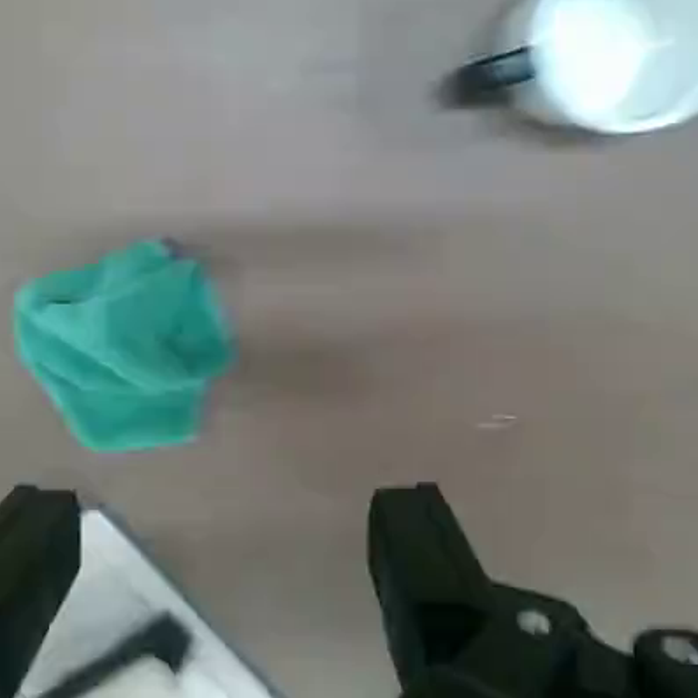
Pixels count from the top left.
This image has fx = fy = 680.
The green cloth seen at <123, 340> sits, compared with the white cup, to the left in the photo.
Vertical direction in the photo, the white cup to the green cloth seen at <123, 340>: down.
